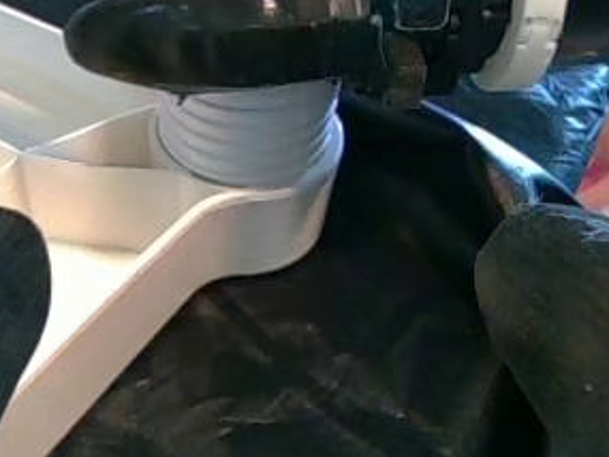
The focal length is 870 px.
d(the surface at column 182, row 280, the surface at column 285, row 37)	0.08 metres.
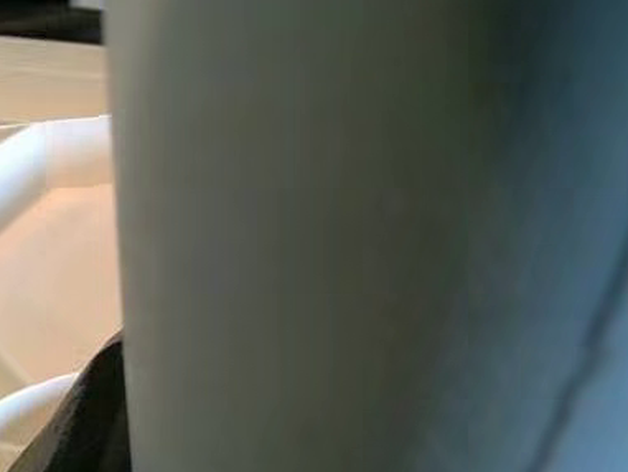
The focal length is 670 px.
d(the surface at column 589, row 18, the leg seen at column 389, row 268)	0.02 metres.
